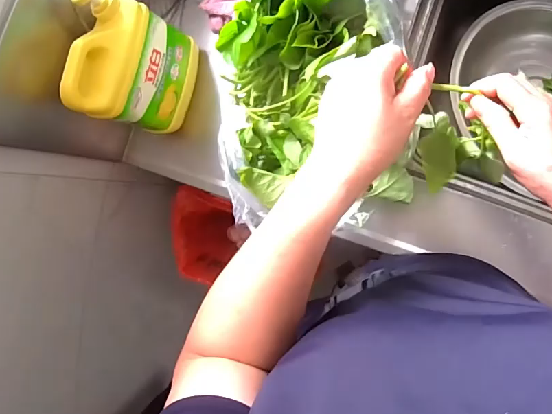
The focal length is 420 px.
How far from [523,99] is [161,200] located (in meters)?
0.586

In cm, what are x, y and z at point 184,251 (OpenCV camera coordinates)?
(-17.0, 8.0, 76.4)

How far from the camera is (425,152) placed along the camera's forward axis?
359 mm

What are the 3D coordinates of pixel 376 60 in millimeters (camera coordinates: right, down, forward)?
(70, -108, 290)

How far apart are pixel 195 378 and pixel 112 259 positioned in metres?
0.434

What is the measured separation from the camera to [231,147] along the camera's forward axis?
46.2 cm

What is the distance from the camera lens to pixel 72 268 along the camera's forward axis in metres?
0.678

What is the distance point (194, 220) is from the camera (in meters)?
0.728

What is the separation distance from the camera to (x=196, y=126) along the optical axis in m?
0.644

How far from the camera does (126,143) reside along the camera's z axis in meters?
0.640

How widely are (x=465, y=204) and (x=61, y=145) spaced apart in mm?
606

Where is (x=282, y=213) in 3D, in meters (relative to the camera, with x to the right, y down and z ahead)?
(0.005, 0.005, 0.311)

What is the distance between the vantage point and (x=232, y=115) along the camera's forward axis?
18.79 inches

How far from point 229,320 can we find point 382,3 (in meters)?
0.344

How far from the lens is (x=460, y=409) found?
0.192 metres

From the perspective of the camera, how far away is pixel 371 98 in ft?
0.916
